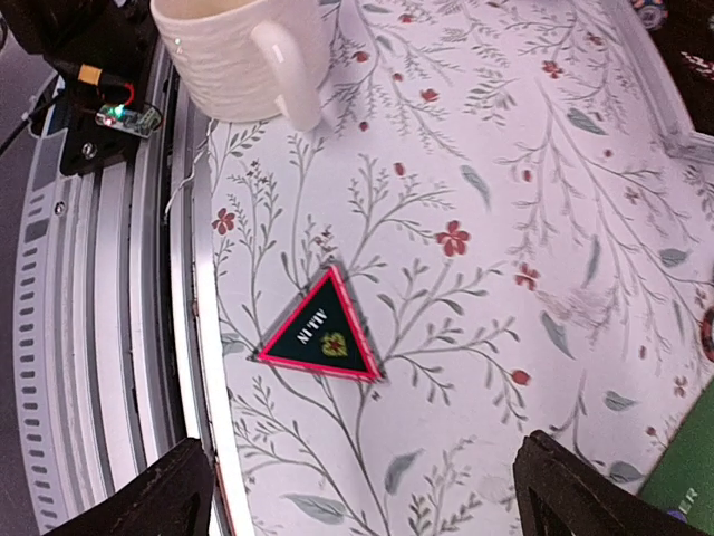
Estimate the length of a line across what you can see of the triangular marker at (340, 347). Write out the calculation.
Physical span ~ 5.4 cm
Endpoints: (294, 310), (377, 378)
Apparent span = sqrt((377 - 294)**2 + (378 - 310)**2) = 107 px
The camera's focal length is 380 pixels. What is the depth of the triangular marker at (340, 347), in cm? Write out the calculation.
Distance = focal length * physical span / apparent span = 380 * 5.4 / 107 = 19.2 cm
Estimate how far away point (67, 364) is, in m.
0.188
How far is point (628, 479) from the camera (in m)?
0.160
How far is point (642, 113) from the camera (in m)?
0.221
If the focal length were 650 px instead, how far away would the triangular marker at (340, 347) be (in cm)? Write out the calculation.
Distance = focal length * physical span / apparent span = 650 * 5.4 / 107 = 32.8 cm
